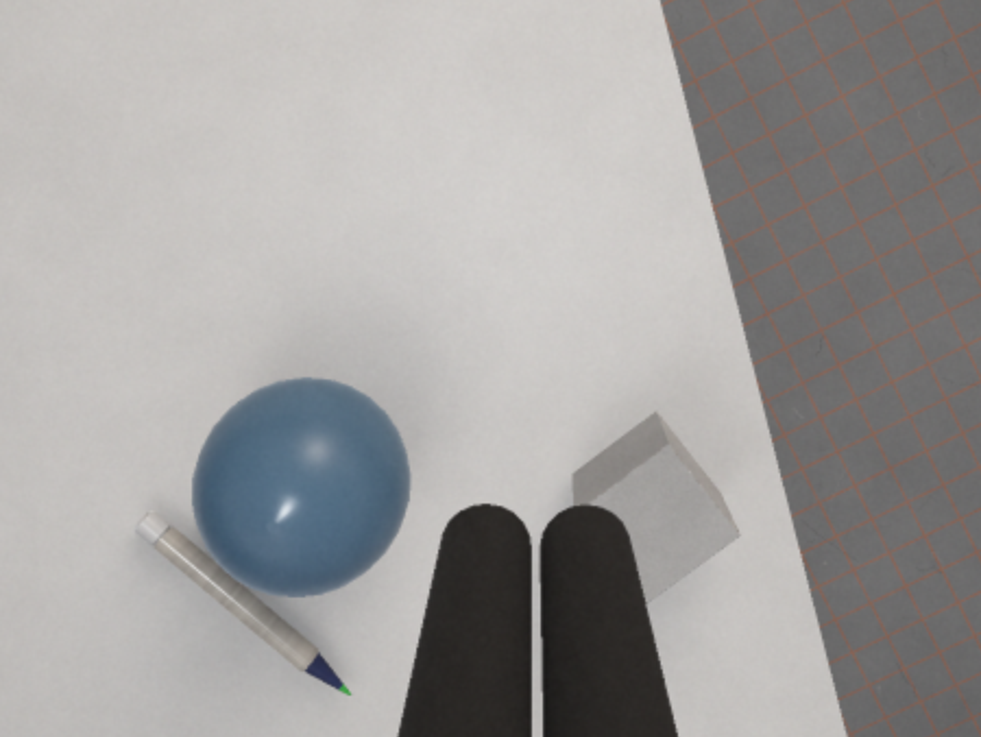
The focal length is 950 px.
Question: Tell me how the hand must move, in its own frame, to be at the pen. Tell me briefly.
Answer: 4.0 inches left, 4.4 inches down and 8.0 inches forward, relative to the hand.

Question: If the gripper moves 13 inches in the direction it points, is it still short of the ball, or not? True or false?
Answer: False

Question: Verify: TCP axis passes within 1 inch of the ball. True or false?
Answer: False

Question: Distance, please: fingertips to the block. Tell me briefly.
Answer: Roughly 7.3 inches.

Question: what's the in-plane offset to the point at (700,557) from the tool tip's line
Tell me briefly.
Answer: 2.1 inches right and 3.2 inches down, then it's aligned.

